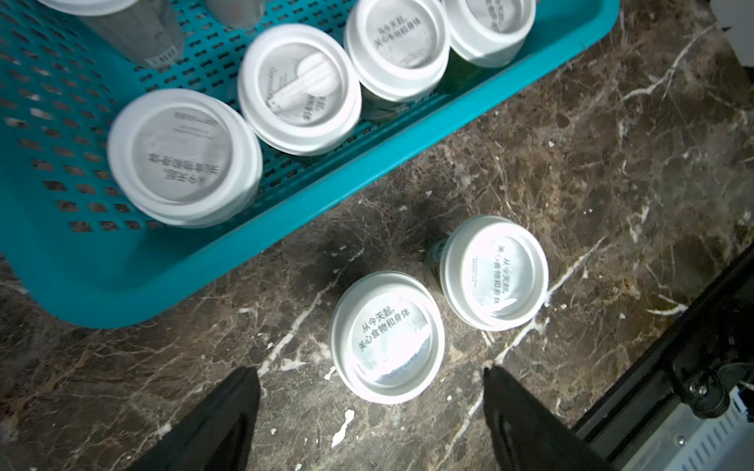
[request] In the camera's view, which way, left or right, should the cup be pushed to move it away from the gripper? Format: JSON
[reply] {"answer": "right"}
[request] Which half of the picture would contain the part of the turquoise basket seen at x=103, y=265, right or left, after a flip that keeps the top and bottom edges where they are? Format: JSON
[reply] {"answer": "right"}
[request] If the gripper moves left in the camera's view, relative to the cup is it heading toward it or away from it? Format: JSON
[reply] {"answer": "away from it"}
[request] For the part of the turquoise basket seen at x=103, y=265 to be kept by the crop, which half of the frame should be trimmed off, left or right? Format: JSON
[reply] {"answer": "right"}
